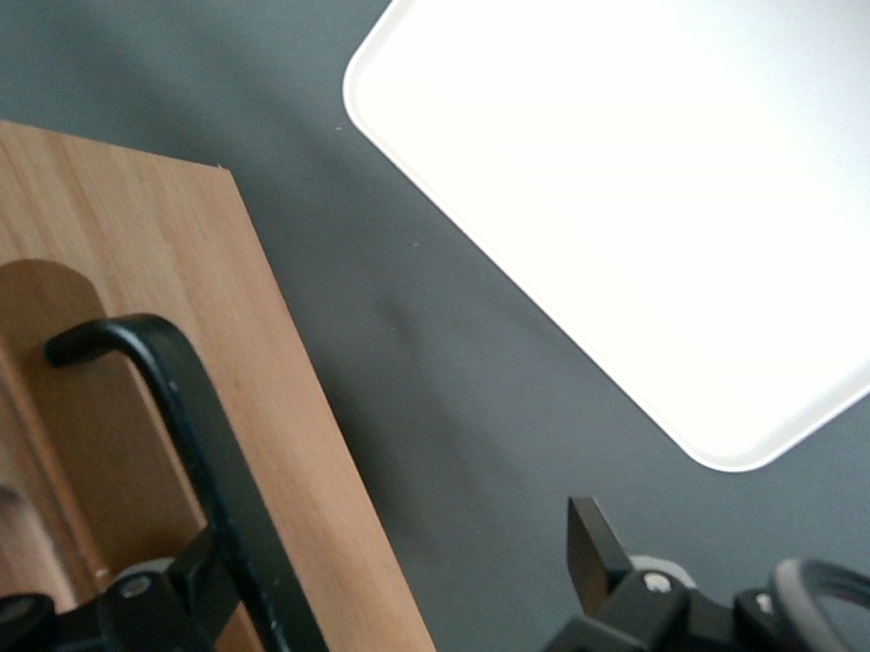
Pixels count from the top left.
sideways move to the handle at <205, 433>: left 43 millimetres
